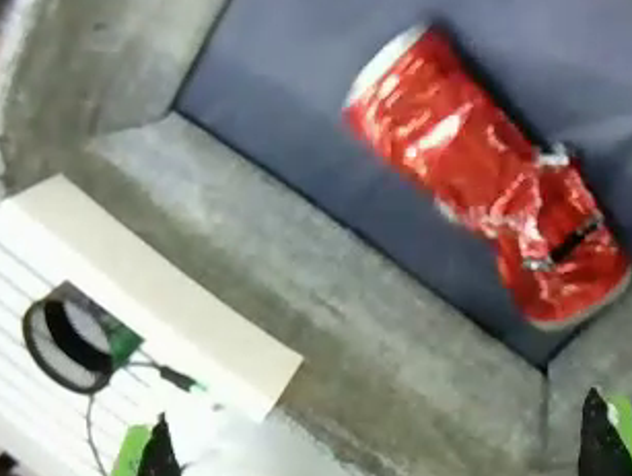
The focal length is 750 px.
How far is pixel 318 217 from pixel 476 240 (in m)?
0.073

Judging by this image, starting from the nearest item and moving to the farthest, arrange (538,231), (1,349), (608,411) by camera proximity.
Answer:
(608,411)
(538,231)
(1,349)

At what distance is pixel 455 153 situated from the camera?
0.899ft

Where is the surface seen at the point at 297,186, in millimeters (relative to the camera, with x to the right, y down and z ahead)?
(-9, -24, 347)

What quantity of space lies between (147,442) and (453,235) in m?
0.223

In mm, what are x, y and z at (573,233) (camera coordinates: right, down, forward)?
(99, -2, 280)

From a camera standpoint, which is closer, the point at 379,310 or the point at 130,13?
the point at 130,13

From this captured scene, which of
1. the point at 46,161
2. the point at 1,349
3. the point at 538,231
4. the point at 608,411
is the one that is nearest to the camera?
the point at 608,411

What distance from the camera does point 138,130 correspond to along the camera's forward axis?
1.119 ft

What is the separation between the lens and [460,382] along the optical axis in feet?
1.103

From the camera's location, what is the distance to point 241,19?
0.317 metres

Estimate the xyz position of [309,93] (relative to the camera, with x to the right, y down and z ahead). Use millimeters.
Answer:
(-3, -63, 324)

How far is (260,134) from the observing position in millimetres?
340

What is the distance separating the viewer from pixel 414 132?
27.4cm

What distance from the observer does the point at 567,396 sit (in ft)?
1.059

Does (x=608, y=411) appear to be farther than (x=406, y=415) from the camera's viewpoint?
No

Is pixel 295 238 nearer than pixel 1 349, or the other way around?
pixel 295 238

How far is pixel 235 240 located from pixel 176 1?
0.356 ft

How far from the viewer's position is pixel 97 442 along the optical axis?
0.707 metres

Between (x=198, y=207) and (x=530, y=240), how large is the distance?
0.148 m

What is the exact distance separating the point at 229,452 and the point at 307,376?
0.525 ft

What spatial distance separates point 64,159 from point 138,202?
3.9 centimetres

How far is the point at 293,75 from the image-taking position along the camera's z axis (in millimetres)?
322
